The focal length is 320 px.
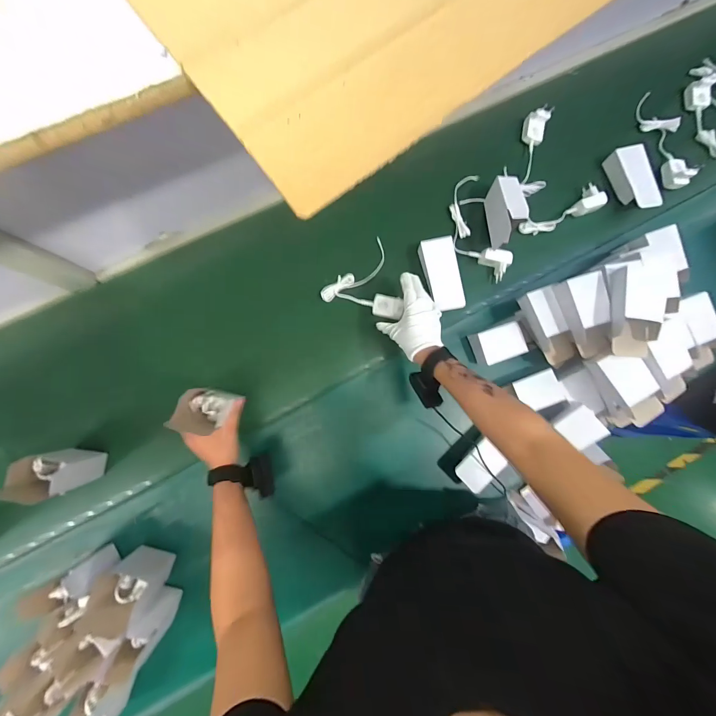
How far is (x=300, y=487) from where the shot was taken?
614mm

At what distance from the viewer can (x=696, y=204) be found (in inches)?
30.04

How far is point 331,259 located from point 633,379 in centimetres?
58.3

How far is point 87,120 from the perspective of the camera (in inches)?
8.04

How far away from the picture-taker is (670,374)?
58.4cm

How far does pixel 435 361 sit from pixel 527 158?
561mm

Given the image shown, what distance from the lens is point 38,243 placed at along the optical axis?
1.655 feet

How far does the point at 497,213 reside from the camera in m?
0.633

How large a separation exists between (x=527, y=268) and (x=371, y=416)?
1.518 feet

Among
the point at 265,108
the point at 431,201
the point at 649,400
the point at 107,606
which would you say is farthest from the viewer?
the point at 431,201

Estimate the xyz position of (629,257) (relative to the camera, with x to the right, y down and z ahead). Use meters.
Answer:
(0.502, -0.185, 0.580)

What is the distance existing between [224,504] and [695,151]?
4.089ft

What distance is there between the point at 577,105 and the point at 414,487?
2.903ft

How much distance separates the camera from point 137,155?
0.501 metres

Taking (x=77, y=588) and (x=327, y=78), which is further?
(x=77, y=588)

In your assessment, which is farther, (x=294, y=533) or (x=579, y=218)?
(x=579, y=218)

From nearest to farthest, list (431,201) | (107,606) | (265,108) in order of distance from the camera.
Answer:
(265,108), (107,606), (431,201)

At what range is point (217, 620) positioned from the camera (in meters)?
0.378

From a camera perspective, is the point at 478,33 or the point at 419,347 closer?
the point at 478,33

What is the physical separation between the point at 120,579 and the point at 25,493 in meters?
0.193

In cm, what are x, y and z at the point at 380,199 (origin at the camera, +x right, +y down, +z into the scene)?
(4.8, -33.5, 66.6)

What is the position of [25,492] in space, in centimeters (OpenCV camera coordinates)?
(-50.0, 20.2, 48.7)

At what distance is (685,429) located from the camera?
0.962 m
